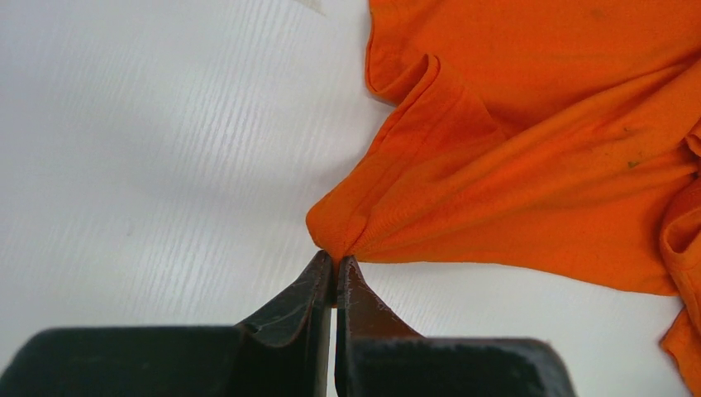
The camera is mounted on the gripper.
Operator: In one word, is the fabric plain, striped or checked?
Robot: Plain
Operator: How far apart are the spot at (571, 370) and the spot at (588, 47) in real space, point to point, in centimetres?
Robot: That's roughly 23.5 cm.
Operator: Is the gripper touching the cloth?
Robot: Yes, the gripper's tips are at the corner of the cloth.
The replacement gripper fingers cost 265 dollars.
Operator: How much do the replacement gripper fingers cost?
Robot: The replacement gripper fingers cost 265 dollars.
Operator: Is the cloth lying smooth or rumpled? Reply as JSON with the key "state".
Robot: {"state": "rumpled"}
